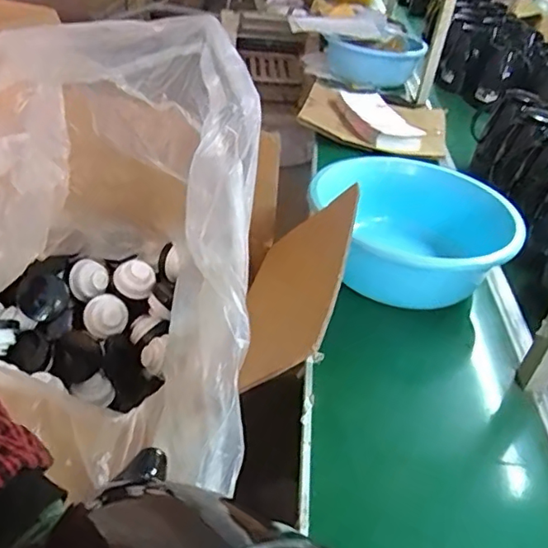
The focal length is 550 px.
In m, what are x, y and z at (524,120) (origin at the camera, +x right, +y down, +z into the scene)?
(0.578, -0.355, 1.272)

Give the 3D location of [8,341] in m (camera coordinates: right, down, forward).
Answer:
(-0.399, 0.101, 0.830)

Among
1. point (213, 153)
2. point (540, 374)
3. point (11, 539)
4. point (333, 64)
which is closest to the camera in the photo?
point (11, 539)

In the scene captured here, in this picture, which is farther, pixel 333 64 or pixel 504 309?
pixel 333 64

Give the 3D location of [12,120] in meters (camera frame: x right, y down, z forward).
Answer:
(-0.340, -0.199, 0.718)

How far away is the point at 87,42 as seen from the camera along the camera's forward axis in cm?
65.8

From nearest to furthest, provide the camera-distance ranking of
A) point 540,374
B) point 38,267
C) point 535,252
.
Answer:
point 540,374, point 38,267, point 535,252

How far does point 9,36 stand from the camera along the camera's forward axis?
66.4 centimetres

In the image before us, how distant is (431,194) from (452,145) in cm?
54.5

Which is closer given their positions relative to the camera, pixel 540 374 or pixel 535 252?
pixel 540 374

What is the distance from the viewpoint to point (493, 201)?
1038 millimetres

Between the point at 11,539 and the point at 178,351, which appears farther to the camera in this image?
the point at 178,351

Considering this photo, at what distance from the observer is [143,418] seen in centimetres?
63.7

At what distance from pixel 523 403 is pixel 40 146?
78.2cm

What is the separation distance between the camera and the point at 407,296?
2.999ft

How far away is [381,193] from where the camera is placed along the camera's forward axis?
1.158m

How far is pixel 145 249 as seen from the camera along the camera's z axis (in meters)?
0.998

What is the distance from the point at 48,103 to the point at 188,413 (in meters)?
0.429

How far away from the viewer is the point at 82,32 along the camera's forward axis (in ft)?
2.150

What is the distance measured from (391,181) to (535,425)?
0.550 m

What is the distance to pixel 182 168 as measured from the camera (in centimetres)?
78.0

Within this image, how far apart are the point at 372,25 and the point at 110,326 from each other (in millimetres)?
1751

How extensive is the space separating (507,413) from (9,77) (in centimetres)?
80.4
